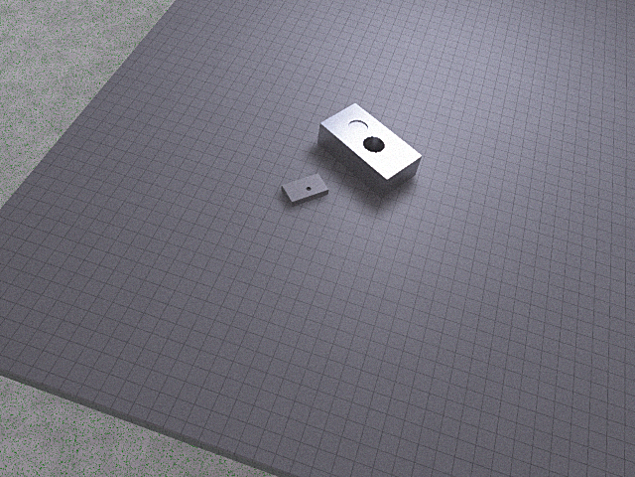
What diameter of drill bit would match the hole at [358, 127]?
4 cm
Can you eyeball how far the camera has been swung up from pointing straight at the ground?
36 deg
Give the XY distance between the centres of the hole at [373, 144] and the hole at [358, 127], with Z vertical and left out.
5 cm
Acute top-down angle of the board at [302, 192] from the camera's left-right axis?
27 deg
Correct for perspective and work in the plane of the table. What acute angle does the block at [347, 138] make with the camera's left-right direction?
48 deg
